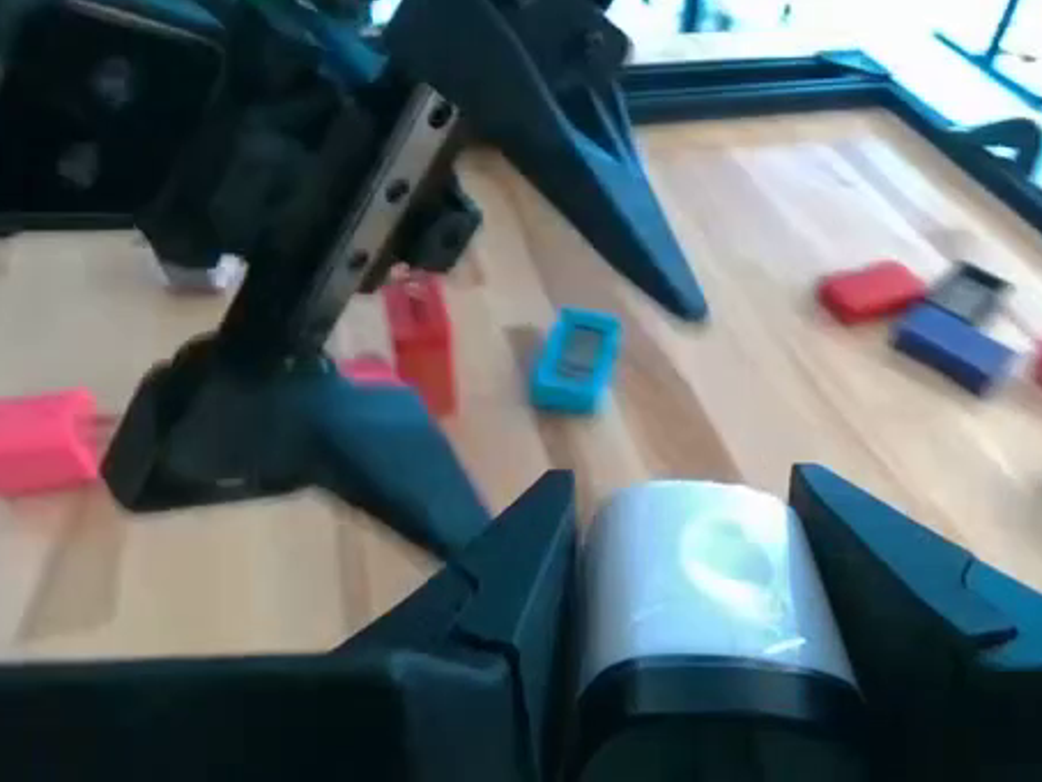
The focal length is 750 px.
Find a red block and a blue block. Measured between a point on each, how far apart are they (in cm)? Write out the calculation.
Red block: pixel (875, 290), depth: about 45.8 cm
Blue block: pixel (937, 336), depth: about 43.1 cm
Offset across the image: about 4.0 cm
Depth offset = 45.8 - 43.1 = 2.7 cm
Distance = sqrt(offset across the image^2 + depth offset^2) = sqrt(4.0^2 + 2.7^2) = 4.8 cm
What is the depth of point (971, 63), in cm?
318.1
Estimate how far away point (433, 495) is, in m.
0.17
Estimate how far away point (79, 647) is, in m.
0.28
